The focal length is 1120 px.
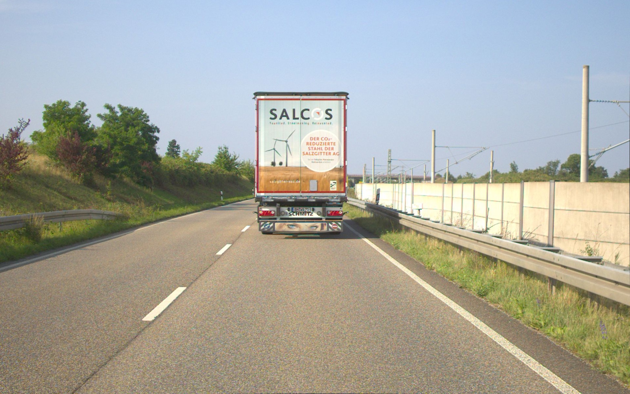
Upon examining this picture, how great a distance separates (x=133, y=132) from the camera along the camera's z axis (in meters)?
72.9

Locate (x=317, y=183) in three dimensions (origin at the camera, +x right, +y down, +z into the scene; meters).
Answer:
(0.12, -0.26, 30.50)

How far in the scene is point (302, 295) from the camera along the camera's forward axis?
15690mm

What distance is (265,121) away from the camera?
3031 centimetres

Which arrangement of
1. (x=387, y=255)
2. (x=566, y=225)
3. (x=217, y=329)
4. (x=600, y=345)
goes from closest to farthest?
(x=600, y=345)
(x=217, y=329)
(x=387, y=255)
(x=566, y=225)

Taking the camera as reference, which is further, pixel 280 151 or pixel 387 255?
pixel 280 151

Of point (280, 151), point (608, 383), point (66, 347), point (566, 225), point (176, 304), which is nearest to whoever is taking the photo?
point (608, 383)

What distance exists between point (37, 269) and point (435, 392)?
13.3 m

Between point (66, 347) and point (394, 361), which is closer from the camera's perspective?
point (394, 361)

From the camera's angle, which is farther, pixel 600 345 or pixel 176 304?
pixel 176 304

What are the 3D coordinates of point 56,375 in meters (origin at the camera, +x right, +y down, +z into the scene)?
(-2.03, 1.44, 8.91)

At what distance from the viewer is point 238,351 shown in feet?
33.8

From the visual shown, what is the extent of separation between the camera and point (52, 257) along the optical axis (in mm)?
23474

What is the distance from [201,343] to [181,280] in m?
7.25

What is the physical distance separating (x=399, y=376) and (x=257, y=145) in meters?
21.3

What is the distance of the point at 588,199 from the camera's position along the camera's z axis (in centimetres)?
3931

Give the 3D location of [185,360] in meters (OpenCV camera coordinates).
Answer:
(-1.11, 1.44, 9.78)

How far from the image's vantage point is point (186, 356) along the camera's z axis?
32.8ft

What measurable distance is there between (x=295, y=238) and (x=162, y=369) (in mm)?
22472

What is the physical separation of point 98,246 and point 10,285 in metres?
10.4

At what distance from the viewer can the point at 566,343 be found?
10.6 meters

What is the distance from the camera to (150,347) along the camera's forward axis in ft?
34.7

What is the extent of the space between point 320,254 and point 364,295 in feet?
30.1
